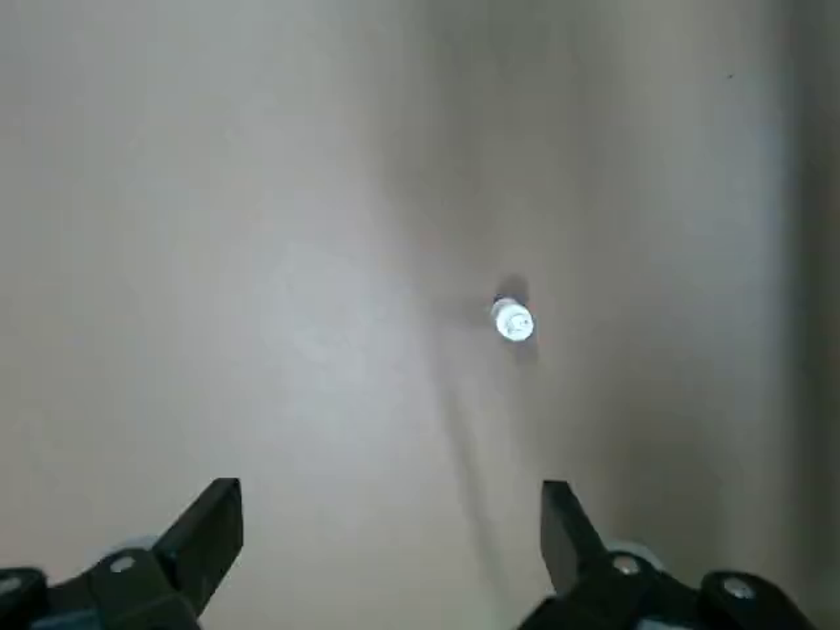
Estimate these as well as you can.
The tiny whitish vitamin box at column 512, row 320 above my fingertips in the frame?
yes
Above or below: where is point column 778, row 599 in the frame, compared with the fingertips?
below
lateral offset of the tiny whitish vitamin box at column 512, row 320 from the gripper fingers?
right 8.7cm
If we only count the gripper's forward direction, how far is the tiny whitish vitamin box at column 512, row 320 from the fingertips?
32.9cm
